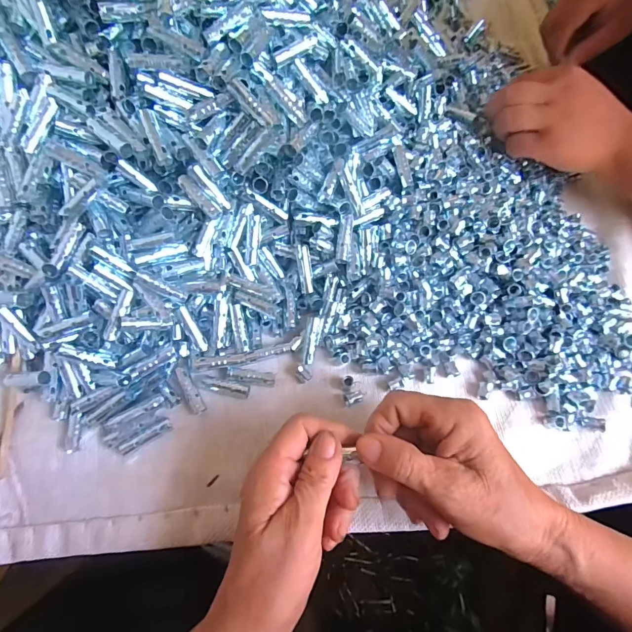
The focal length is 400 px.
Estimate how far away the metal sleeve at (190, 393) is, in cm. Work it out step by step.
Endpoints: (176, 367), (200, 413)
Real span ≈ 4.1 cm
Apparent span = √((200 - 176)² + (413 - 367)²) = 52 px
Depth = focal length × real span / apparent span = 400 × 4.1 / 52 = 31.5 cm
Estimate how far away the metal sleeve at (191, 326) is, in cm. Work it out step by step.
Endpoints: (179, 308), (205, 352)
Real span ≈ 4.0 cm
Apparent span = √((205 - 179)² + (352 - 308)²) = 51 px
Depth = focal length × real span / apparent span = 400 × 4.0 / 51 = 31.4 cm
